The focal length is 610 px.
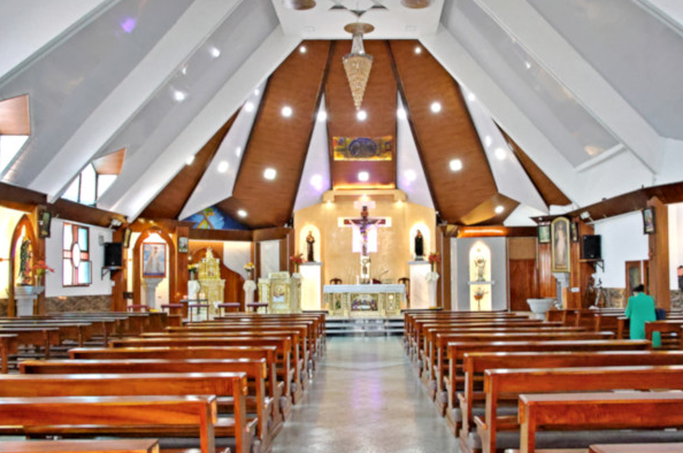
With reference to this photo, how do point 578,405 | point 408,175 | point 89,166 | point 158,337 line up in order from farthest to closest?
point 408,175 → point 89,166 → point 158,337 → point 578,405

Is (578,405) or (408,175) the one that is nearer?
(578,405)

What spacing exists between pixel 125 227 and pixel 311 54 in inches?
253

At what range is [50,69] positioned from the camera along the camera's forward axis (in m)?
8.58

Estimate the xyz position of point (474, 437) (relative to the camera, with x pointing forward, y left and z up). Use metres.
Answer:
(3.76, -0.83, -1.32)

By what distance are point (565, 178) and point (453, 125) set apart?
11.6 feet

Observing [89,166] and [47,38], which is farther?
[89,166]

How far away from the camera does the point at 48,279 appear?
1220cm

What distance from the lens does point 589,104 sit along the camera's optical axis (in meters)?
9.87

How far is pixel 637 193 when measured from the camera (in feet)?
37.8

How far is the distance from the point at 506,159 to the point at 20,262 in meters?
11.1

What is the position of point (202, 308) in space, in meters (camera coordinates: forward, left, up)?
(17.70, 4.00, -2.38)

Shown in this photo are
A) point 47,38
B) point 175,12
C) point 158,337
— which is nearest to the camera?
point 158,337

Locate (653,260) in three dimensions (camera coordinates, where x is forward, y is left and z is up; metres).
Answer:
(11.19, -5.85, -0.64)

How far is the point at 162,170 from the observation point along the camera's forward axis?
567 inches

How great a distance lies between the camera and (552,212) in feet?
52.2

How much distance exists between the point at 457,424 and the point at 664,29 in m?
5.96

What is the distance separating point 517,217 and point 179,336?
13.8 meters

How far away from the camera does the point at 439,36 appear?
1259 centimetres

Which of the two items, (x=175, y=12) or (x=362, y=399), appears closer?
(x=362, y=399)

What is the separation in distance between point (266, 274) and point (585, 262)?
943 cm

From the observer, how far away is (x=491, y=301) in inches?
705

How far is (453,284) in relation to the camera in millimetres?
17977
